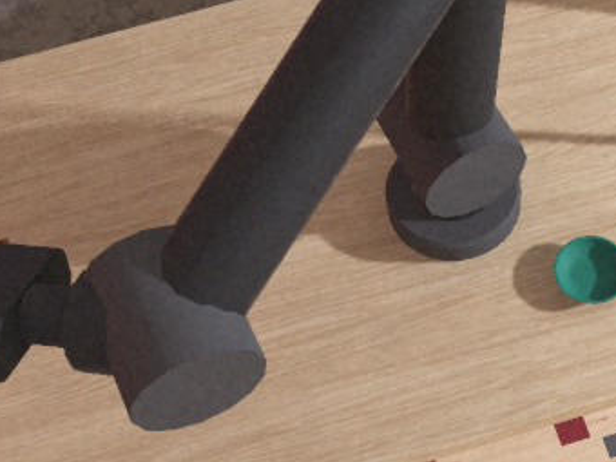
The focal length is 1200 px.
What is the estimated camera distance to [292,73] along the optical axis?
34.34 inches

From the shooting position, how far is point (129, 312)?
0.890m

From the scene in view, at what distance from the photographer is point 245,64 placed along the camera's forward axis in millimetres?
1389

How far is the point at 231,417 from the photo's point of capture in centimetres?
118.3

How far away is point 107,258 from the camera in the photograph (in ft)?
3.003

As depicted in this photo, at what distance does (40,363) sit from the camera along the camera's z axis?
4.076 feet

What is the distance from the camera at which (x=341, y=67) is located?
86.0 cm

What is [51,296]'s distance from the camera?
945mm

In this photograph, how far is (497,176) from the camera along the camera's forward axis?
112.9 cm
